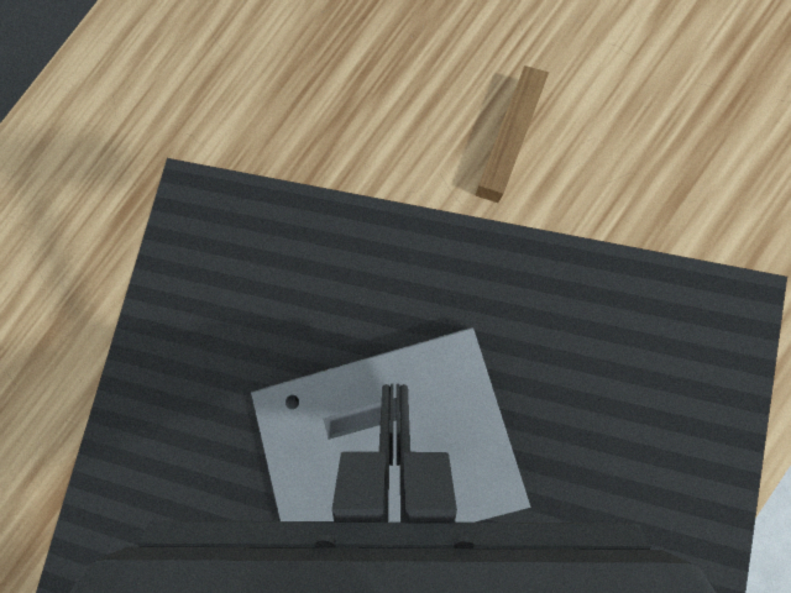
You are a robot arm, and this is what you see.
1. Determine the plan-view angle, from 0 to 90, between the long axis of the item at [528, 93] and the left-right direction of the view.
69 deg
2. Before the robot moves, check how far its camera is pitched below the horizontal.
82 deg
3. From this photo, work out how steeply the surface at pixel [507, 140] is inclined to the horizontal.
0 deg
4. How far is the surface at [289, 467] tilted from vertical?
90 deg
